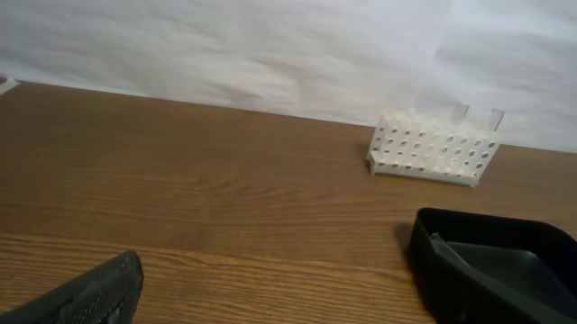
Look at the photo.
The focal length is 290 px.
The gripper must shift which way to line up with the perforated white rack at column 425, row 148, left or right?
Right.
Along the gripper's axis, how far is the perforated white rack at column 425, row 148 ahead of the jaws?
Roughly 0.369 meters.
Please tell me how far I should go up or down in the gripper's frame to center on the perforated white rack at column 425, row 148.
0.114 meters down.
